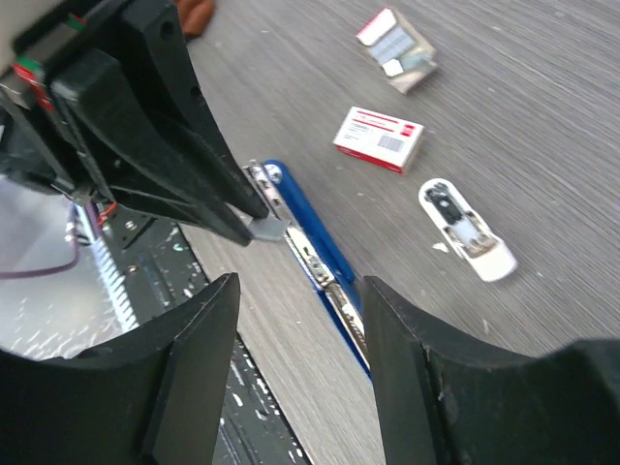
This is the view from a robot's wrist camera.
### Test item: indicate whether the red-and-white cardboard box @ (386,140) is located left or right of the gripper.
Right

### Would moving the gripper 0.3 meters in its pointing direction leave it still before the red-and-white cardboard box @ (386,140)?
No

